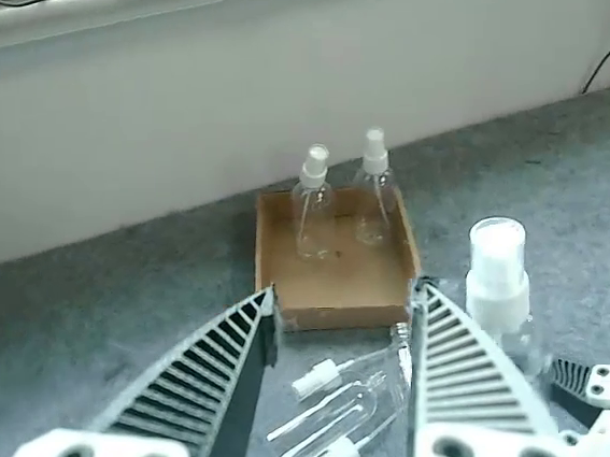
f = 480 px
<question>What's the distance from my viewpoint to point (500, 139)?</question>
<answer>About 0.611 m</answer>
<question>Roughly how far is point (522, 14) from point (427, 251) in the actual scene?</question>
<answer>About 0.317 m</answer>
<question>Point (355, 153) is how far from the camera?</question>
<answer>About 0.636 m</answer>
